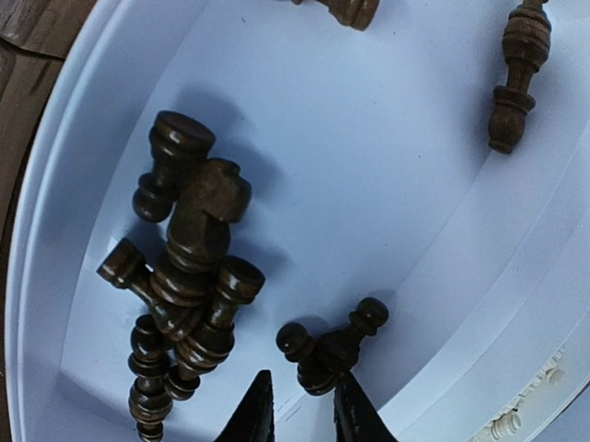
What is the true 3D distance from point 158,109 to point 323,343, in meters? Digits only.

0.089

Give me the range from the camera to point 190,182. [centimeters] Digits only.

7.3

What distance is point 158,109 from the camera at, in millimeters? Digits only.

73

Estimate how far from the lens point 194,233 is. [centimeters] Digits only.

7.2

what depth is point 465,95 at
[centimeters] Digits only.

8.4

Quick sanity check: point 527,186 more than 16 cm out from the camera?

No.

